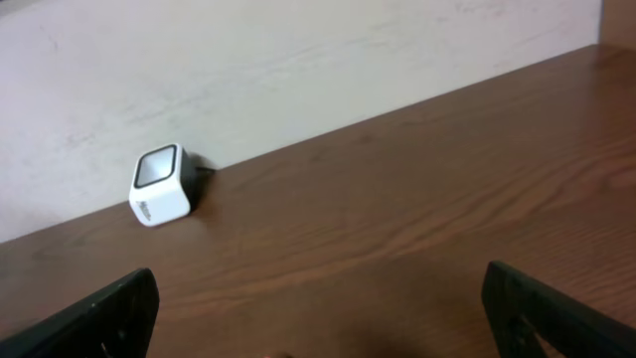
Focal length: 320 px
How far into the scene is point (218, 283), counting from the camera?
35.6 cm, roughly.
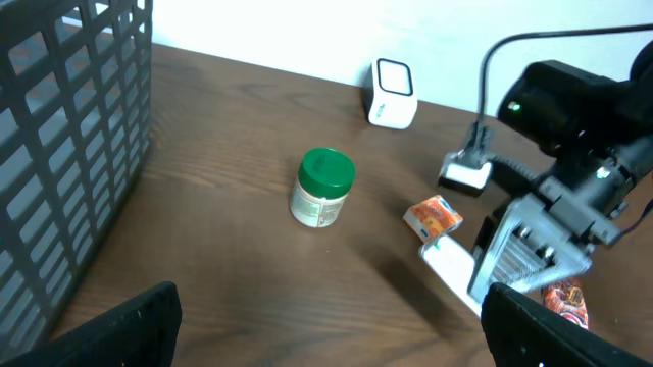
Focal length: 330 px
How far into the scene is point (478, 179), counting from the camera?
29.3 cm, roughly.
